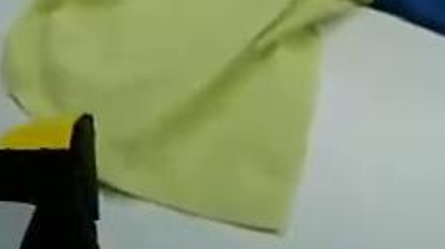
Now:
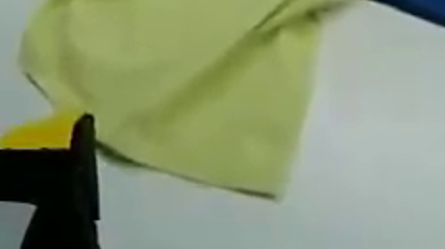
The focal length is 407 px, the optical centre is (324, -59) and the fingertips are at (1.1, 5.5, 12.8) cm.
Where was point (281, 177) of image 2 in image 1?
[282, 210]
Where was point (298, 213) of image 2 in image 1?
[301, 247]
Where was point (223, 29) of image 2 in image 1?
[216, 42]
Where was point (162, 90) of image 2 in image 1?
[152, 111]
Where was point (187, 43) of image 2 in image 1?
[176, 58]
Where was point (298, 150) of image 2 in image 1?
[300, 180]
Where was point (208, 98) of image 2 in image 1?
[202, 119]
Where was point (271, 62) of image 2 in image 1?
[269, 79]
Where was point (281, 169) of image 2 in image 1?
[282, 202]
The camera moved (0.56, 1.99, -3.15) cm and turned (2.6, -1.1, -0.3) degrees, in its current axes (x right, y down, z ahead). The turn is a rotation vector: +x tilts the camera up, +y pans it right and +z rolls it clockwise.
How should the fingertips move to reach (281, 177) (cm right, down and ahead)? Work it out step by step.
Same point in image 1: (282, 210)
Lens distortion: too large to triangulate
Estimated depth ≈ 25.0 cm
Right of the camera ≈ -3.0 cm
Down from the camera ≈ 16.5 cm
From the fingertips = (right, down, depth) − fingertips = (-3.0, 16.5, 25.0) − (1.1, 5.5, 12.8) = (-4.1, 11.0, 12.2) cm
Between the fingers? no
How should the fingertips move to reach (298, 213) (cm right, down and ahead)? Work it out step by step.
Same point in image 1: (301, 247)
Lens distortion: too large to triangulate
Estimated depth ≈ 22.9 cm
Right of the camera ≈ -1.7 cm
Down from the camera ≈ 18.3 cm
From the fingertips = (right, down, depth) − fingertips = (-1.7, 18.3, 22.9) − (1.1, 5.5, 12.8) = (-2.8, 12.8, 10.1) cm
Between the fingers? no
